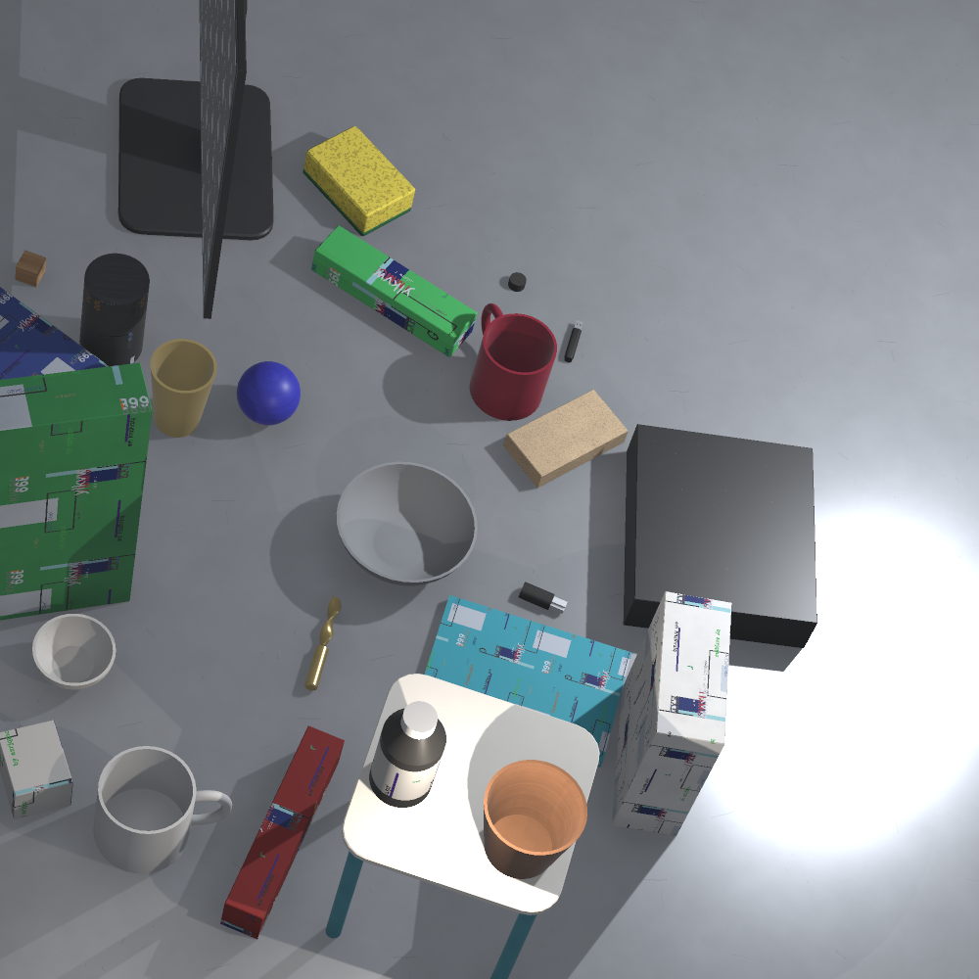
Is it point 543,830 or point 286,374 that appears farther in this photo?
point 286,374

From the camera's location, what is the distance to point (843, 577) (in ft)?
9.233

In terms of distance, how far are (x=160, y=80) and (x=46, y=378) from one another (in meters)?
0.736

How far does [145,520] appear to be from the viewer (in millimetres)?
2704

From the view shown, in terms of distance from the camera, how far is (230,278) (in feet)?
9.478

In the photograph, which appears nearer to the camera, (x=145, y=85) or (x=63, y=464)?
(x=63, y=464)

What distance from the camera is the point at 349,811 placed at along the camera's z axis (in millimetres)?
2337

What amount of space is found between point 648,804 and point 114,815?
51.0 cm

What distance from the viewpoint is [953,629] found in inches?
110.33

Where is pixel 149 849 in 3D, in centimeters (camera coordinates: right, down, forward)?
(-31.3, 33.1, 245.0)

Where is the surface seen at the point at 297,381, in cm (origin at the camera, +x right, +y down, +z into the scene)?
(-20.0, -11.3, 276.7)

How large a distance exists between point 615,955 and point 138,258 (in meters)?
0.924

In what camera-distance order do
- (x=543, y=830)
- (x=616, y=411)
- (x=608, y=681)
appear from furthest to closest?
1. (x=616, y=411)
2. (x=608, y=681)
3. (x=543, y=830)

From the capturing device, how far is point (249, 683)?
262.2 cm

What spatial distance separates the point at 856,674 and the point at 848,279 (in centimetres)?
52.0

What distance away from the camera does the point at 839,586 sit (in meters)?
2.807

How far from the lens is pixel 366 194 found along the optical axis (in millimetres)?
2936
